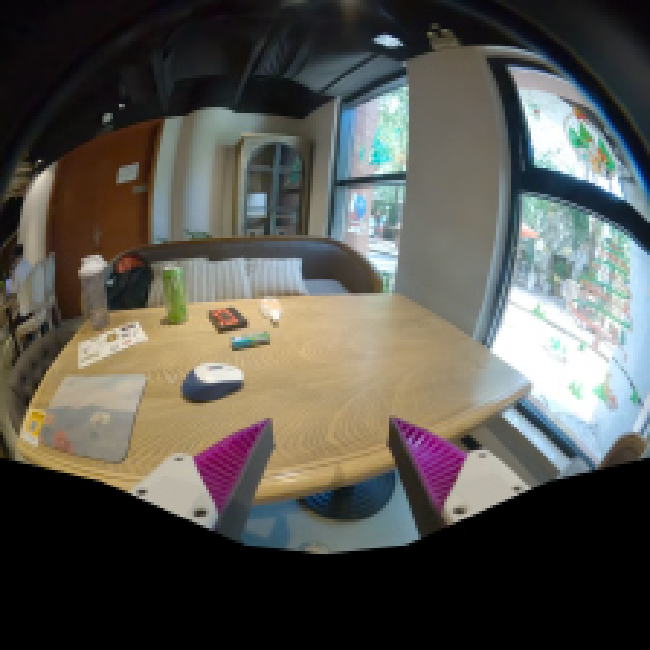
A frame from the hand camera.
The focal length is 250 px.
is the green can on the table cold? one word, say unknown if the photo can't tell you Unknown
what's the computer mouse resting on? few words on the wooden table
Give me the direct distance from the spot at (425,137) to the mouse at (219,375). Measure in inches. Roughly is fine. about 64 inches
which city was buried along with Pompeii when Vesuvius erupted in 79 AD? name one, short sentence Herculaneum was also buried by the eruption.
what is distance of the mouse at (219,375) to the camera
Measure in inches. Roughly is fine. about 15 inches
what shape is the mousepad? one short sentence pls It's a rectangle with rounded corners.
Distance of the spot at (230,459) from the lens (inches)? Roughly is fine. about 4 inches
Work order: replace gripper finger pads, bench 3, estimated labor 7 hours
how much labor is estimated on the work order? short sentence The estimated labor is 7 hours.
